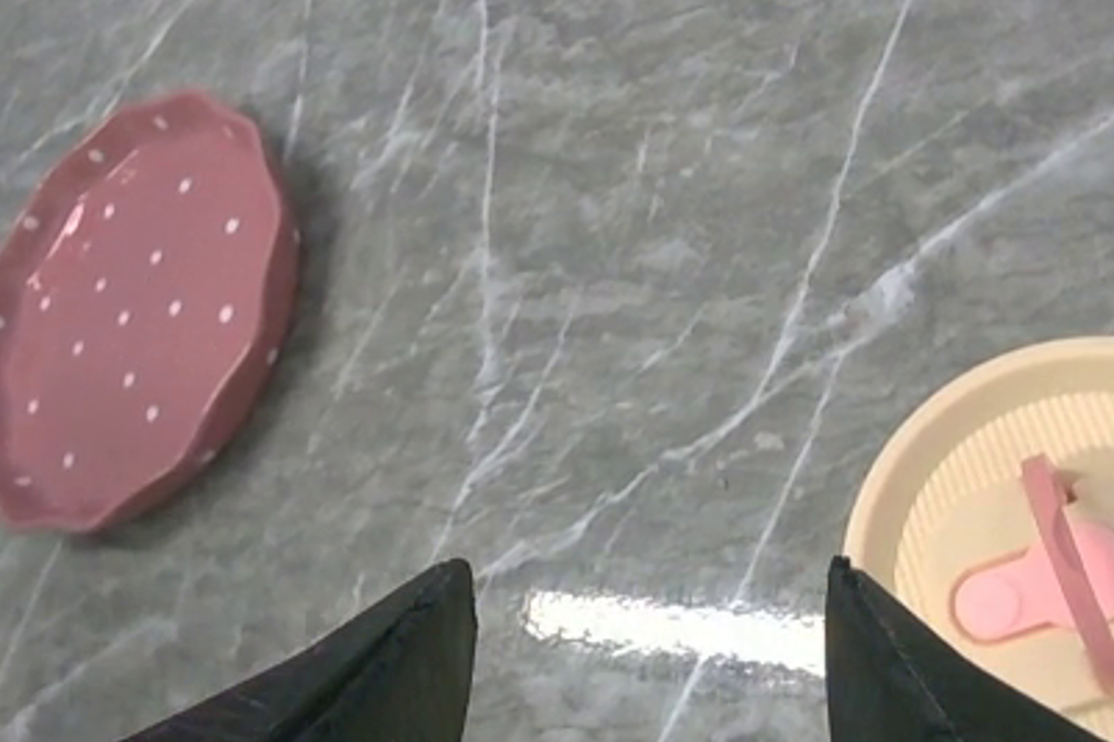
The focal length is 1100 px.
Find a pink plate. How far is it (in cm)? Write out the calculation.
Location: (134, 309)
Edges: (5, 517), (254, 126)
Apparent size = √((254 − 5)² + (517 − 126)²) = 464 px
Real size ≈ 19.0 cm
Distance = focal length × real size ÷ apparent size = 1100 × 19.0 ÷ 464 = 45.0 cm
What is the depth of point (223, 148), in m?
0.461
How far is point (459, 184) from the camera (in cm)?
40.4
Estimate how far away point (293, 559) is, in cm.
39.1
